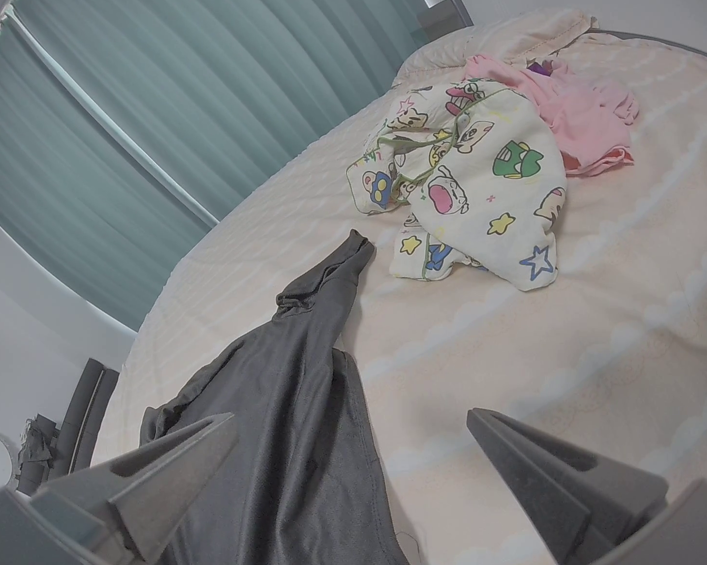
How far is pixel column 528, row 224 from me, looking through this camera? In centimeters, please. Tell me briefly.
Measured from the camera, pixel column 528, row 224 is 16.1 cm away.
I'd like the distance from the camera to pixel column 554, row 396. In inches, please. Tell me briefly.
In camera coordinates, pixel column 554, row 396 has a depth of 4.7 in.
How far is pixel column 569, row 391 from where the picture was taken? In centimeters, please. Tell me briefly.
Pixel column 569, row 391 has a depth from the camera of 11.6 cm.
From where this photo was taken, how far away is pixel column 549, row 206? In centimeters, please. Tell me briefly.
Measured from the camera, pixel column 549, row 206 is 15.8 cm away.
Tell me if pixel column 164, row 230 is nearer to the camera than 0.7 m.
no
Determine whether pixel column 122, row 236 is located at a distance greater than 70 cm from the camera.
yes
